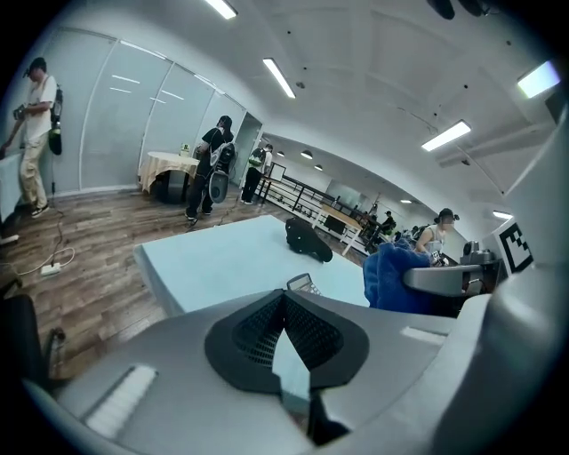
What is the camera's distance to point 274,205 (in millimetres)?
4158

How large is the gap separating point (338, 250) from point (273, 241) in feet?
9.106

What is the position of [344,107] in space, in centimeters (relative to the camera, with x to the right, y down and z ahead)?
(167.6, -328.7, 278.6)

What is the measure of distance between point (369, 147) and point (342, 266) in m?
3.746

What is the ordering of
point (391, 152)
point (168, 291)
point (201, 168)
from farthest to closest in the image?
1. point (391, 152)
2. point (201, 168)
3. point (168, 291)

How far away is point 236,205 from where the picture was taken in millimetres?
2892

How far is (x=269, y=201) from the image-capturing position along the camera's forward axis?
14.376 ft

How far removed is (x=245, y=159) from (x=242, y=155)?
0.664 feet

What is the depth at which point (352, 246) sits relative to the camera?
360.7cm

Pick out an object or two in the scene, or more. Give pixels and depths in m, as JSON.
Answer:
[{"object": "cloth", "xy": [395, 279], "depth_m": 0.125}]

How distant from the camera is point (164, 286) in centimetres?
22.8

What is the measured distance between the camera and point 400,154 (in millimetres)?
2604

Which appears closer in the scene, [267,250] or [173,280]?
[173,280]

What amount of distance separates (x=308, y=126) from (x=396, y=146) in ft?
8.233

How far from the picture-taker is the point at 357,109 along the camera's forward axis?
8.750 ft

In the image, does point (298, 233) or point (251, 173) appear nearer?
point (298, 233)

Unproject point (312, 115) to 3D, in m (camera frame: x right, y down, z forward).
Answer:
(0.845, -3.234, 3.242)

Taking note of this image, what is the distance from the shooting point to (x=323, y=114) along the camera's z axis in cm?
310.9
